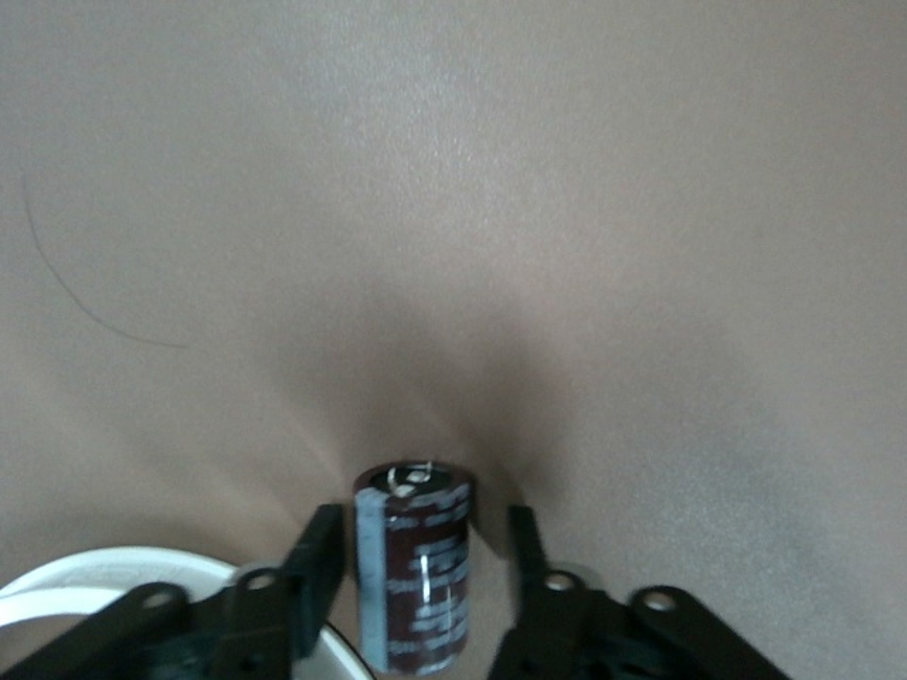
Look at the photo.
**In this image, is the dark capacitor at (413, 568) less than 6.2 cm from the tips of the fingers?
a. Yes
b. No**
a

